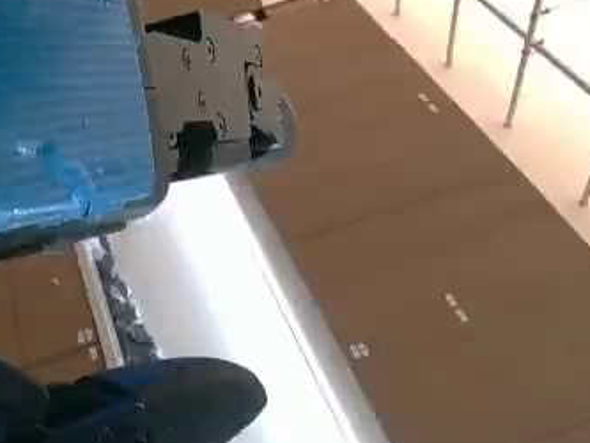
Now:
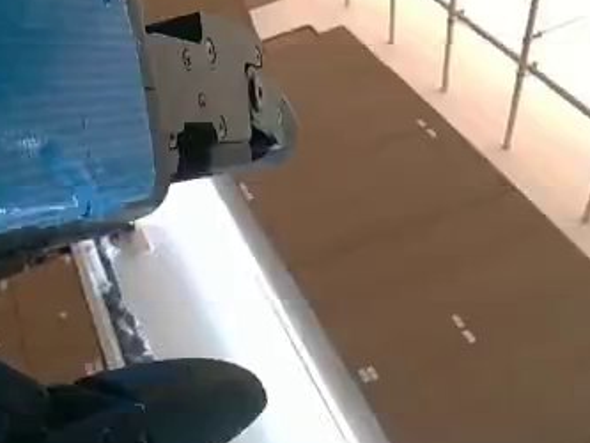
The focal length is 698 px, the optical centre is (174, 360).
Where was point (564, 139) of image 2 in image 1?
[566, 119]
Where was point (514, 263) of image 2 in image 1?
[510, 243]
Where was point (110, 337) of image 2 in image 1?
[103, 307]
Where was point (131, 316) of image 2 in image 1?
[124, 284]
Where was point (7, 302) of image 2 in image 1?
[0, 270]
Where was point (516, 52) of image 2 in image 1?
[523, 28]
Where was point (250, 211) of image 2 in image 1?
[251, 188]
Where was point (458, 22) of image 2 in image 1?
out of view
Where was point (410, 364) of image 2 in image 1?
[401, 341]
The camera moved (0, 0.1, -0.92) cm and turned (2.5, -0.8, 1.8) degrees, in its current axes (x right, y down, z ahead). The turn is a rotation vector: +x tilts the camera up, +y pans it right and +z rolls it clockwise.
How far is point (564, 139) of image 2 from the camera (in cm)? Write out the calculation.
Same point in image 1: (566, 119)
Lens distortion: small
With the camera's turn undone = (566, 119) rotated by (-2.5, 0.8, -1.8) degrees = (566, 139)
Parallax in x = 566 - 564 = 2 px, too small to triangulate
Estimated depth: about 294.3 cm
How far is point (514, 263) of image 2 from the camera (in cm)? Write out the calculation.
Same point in image 1: (510, 243)
Lens distortion: small
With the camera's turn undone = (510, 243) rotated by (-2.5, 0.8, -1.8) degrees = (516, 263)
Parallax in x = 516 - 514 = 2 px, too small to triangulate
Estimated depth: about 221.9 cm
